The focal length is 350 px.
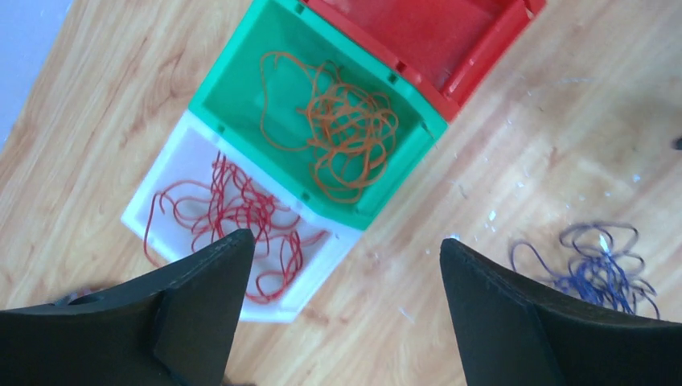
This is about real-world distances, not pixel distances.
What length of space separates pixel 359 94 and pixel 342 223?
12.2 cm

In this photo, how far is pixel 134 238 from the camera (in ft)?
1.315

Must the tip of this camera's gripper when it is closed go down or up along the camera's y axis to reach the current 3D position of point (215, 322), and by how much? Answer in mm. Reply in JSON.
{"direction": "down", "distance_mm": 22}

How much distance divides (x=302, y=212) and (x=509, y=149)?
19.9 cm

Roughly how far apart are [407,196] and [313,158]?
99 millimetres

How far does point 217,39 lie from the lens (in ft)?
1.162

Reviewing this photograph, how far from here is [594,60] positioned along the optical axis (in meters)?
0.299

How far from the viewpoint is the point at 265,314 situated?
0.319 meters

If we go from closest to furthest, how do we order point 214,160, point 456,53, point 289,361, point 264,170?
point 264,170, point 456,53, point 214,160, point 289,361

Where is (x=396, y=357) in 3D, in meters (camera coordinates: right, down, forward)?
(0.052, 0.170, 0.365)

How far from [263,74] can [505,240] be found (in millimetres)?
279

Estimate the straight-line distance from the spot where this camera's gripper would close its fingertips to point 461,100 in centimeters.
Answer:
19.5

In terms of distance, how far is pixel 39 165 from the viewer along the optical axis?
1.344ft

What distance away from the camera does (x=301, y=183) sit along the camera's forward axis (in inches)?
11.00

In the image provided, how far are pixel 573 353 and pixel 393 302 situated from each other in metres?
0.309

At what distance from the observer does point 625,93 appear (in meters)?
0.299

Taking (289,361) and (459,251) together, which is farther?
(289,361)

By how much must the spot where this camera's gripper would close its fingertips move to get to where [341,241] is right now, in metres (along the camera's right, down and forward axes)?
(-0.005, 0.023, 0.168)

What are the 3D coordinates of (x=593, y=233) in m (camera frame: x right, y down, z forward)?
(0.228, 0.034, 0.317)

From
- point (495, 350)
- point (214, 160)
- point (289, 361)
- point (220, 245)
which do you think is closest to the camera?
point (495, 350)

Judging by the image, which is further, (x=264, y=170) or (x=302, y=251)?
(x=302, y=251)

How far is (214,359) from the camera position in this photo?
0.111 m

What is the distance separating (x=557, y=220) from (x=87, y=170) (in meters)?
0.508

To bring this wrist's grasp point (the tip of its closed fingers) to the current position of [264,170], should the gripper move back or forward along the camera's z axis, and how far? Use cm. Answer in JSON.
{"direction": "forward", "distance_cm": 13.0}

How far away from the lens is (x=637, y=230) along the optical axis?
31.1 centimetres

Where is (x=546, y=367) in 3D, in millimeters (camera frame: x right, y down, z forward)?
(40, 34, 69)

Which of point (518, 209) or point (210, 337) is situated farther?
point (518, 209)
